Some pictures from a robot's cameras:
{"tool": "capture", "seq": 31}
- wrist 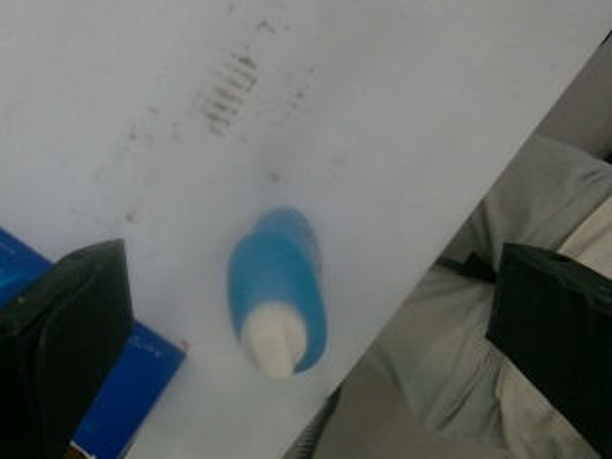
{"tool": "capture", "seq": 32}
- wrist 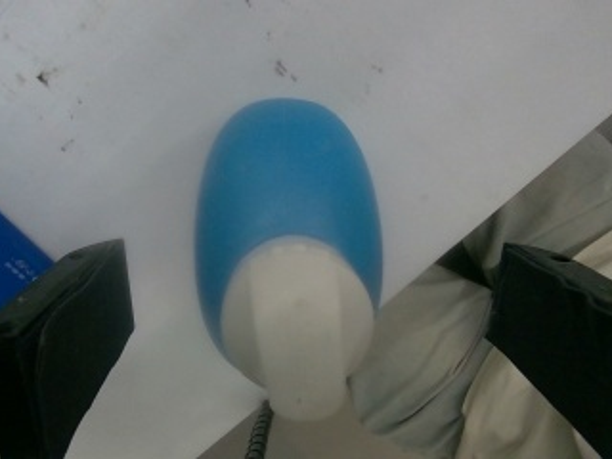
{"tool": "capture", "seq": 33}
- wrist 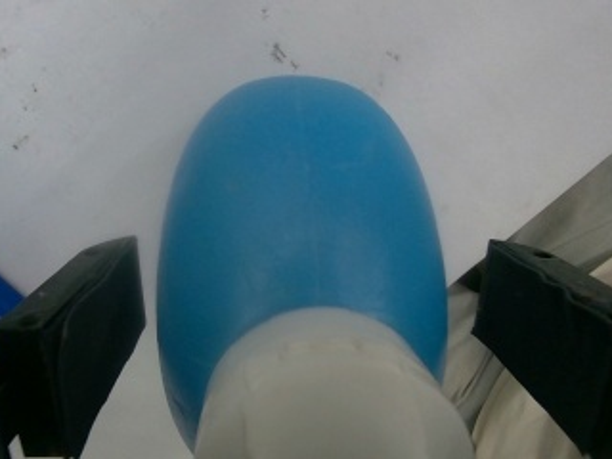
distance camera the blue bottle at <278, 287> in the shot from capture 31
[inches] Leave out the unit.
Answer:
8.7
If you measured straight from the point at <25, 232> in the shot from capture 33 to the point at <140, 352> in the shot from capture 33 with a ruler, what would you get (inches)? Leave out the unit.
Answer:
3.7
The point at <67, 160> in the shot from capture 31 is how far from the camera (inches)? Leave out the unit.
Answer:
14.8
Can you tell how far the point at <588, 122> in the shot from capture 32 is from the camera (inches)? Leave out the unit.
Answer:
11.0
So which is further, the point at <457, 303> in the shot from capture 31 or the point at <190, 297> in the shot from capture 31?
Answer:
point at <457, 303> in the shot from capture 31
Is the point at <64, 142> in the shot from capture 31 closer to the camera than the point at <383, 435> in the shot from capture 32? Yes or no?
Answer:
Yes.
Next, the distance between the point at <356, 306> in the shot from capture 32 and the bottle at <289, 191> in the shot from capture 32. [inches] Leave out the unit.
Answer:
1.4
